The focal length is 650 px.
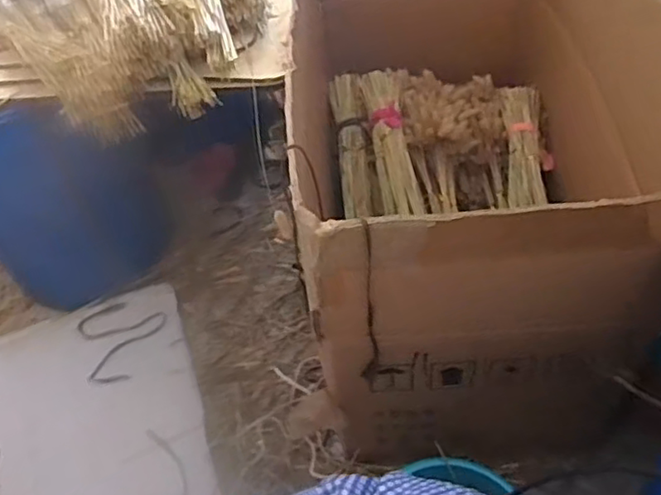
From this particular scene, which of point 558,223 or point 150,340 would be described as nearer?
point 558,223

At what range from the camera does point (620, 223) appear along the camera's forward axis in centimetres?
60.6

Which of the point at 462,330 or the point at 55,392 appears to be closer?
the point at 462,330

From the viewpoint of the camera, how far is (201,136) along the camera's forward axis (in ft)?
4.61

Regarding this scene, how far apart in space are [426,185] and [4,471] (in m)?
0.87

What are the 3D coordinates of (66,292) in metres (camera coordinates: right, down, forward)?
(-0.540, 0.092, 1.323)

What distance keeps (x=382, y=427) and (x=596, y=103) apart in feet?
1.97

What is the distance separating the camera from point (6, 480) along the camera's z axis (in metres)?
1.07

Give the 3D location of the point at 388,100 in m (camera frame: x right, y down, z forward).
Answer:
(0.103, -0.260, 1.142)

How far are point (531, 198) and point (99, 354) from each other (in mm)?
846

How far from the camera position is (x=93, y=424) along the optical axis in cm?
113.9

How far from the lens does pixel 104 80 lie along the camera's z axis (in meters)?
0.81

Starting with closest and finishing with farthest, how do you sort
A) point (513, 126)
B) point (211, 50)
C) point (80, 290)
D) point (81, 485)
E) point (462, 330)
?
point (462, 330) < point (211, 50) < point (81, 485) < point (513, 126) < point (80, 290)

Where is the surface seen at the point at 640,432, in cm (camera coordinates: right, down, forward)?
(43.2, 25.8, 89.9)

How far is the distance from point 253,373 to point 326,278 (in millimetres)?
546

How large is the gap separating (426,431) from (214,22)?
0.68 metres

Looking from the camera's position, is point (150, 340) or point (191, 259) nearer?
point (150, 340)

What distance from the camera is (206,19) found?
33.65 inches

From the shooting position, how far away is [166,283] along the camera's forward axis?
1.29m

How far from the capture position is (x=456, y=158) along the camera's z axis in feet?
4.05

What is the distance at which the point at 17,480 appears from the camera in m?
1.07

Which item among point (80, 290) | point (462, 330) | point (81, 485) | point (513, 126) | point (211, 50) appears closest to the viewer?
point (462, 330)

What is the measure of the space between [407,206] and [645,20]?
41.4 cm
